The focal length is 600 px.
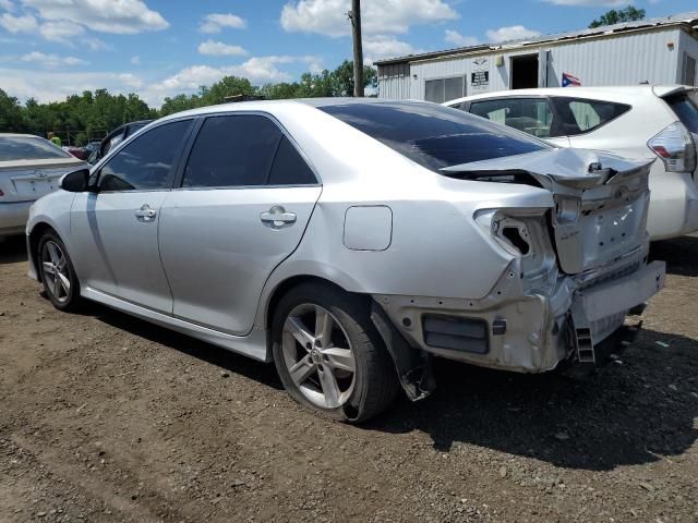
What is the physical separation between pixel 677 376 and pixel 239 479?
247 cm

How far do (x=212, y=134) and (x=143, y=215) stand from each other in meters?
0.70

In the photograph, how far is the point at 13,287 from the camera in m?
6.04

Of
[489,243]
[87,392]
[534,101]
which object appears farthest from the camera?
[534,101]

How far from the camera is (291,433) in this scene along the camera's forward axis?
9.71ft

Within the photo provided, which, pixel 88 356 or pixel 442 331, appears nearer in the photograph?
pixel 442 331

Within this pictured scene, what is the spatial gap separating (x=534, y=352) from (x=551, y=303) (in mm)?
204

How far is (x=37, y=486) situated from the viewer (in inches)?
103

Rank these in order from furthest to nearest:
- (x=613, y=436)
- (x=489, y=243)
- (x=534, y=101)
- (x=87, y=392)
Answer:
(x=534, y=101)
(x=87, y=392)
(x=613, y=436)
(x=489, y=243)

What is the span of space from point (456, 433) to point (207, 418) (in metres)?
1.28

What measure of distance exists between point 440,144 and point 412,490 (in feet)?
5.29

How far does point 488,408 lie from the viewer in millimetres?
3113

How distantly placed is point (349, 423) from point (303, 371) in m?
0.36

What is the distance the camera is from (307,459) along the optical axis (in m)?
2.73

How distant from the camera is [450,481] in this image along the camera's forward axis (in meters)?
2.52

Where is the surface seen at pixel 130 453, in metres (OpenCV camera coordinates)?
(-1.03, 0.91, 2.85)

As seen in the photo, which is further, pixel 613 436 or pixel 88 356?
pixel 88 356

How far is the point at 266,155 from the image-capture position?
3.24 m

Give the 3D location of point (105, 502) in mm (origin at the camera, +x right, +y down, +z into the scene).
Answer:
(-1006, 997, 2490)

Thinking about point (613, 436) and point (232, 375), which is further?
point (232, 375)

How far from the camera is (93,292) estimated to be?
4.55 metres

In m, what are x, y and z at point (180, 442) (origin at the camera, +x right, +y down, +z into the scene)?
(-0.82, 0.88, 2.93)

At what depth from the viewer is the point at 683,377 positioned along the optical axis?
3.38 metres
